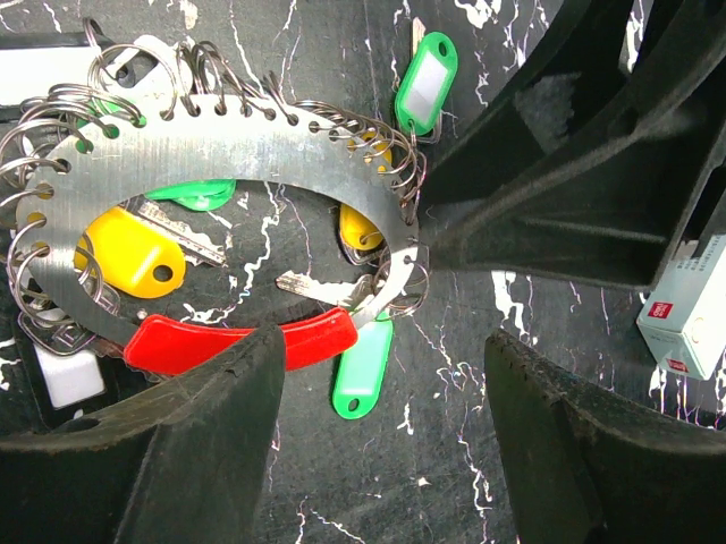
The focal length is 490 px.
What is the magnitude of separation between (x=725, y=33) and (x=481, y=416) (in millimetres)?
195

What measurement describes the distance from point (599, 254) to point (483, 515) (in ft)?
0.537

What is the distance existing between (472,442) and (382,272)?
0.365 ft

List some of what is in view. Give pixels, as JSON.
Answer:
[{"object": "keyring", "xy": [226, 146]}]

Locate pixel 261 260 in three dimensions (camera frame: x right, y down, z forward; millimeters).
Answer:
(-37, -4, 185)

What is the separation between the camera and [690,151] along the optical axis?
13.6 cm

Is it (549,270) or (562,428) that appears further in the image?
(549,270)

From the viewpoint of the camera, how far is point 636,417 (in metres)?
0.076

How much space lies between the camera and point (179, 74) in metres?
0.163

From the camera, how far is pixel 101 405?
0.161 metres

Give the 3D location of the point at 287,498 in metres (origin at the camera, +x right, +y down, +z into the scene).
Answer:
(-0.030, 0.092, 0.199)

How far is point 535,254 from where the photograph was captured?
17.7 centimetres

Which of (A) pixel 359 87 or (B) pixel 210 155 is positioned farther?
(A) pixel 359 87

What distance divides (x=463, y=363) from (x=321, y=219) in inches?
4.11

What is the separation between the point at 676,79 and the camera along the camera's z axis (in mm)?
120

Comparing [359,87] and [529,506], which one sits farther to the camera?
[359,87]

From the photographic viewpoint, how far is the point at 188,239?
0.165 m

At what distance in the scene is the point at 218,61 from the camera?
0.557 ft
